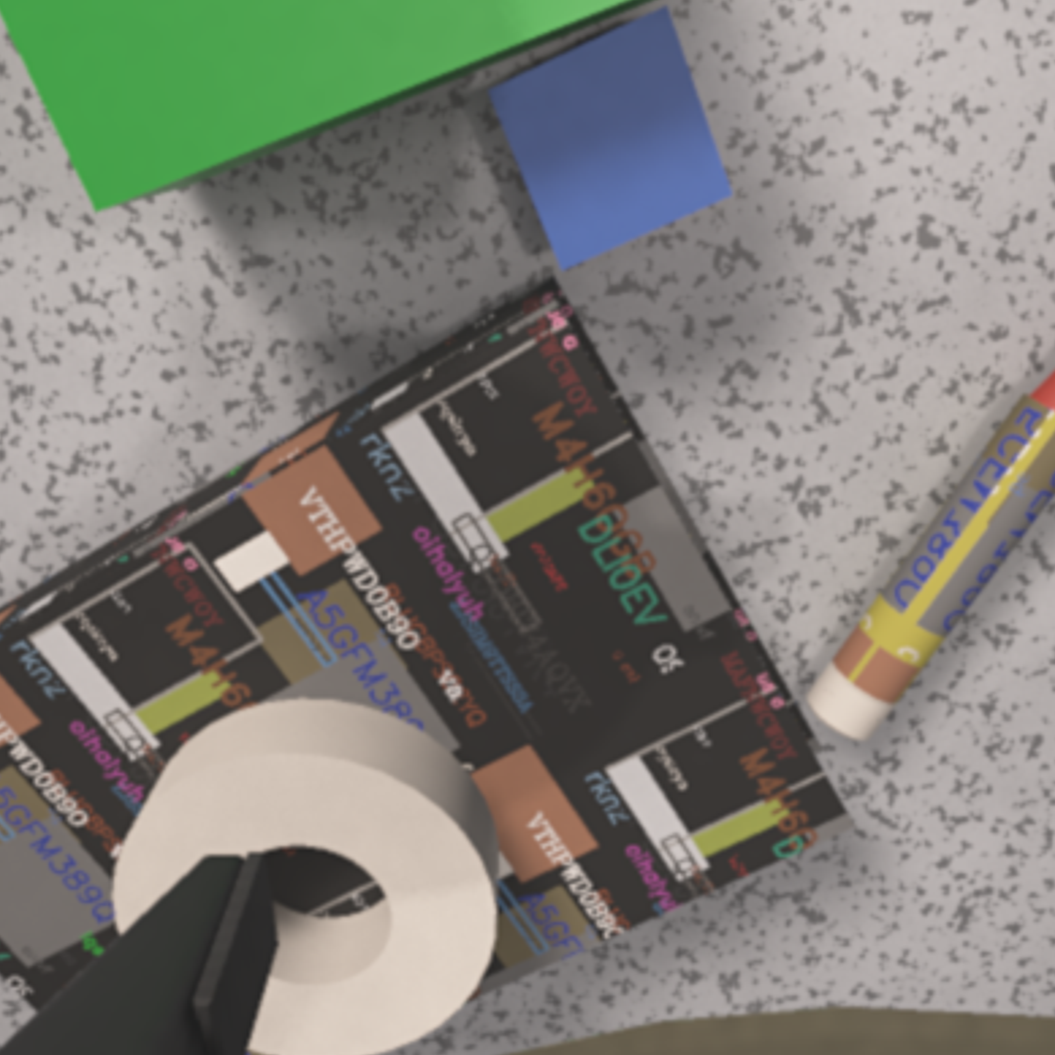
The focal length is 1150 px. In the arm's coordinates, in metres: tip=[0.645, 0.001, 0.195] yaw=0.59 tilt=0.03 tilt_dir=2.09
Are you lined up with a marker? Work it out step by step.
Marker: pixel (980, 522)
Spot straight below the gripper: (612, 513)
Error right in the image ≈ 0.070 m
Error up in the image ≈ -0.009 m
Image right, in the arm's axes = (cos(yaw), sin(yaw)) = (cos(0.59), sin(0.59)) = (0.831, 0.556)
Image up, in the arm's axes = (-sin(yaw), cos(yaw)) = (-0.556, 0.831)
Move = error right · image right + error up · image up = 0.070 · (0.831, 0.556) + (-0.009) · (-0.556, 0.831) = (0.063, 0.031) m
Goal = tip + move = (0.645, 0.001) + (0.063, 0.031) = (0.708, 0.032) m
Distance to move = √(0.063² + 0.031²) = 0.070 m
Lined up (within 0.02 m)? 0.070 ≥ 0.02, so no
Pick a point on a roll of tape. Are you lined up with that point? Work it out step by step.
Roll of tape: pixel (362, 812)
Spot straight below the gripper: (612, 513)
Error right in the image ≈ -0.045 m
Error up in the image ≈ -0.047 m
Image right, in the arm's axes = (cos(yaw), sin(yaw)) = (cos(0.59), sin(0.59)) = (0.831, 0.556)
Image up, in the arm's axes = (-sin(yaw), cos(yaw)) = (-0.556, 0.831)
Move = error right · image right + error up · image up = -0.045 · (0.831, 0.556) + (-0.047) · (-0.556, 0.831) = (-0.011, -0.064) m
Goal = tip + move = (0.645, 0.001) + (-0.011, -0.064) = (0.634, -0.063) m
Distance to move = √((-0.011)² + (-0.064)²) = 0.065 m
Lined up (within 0.02 m)? 0.065 ≥ 0.02, so no
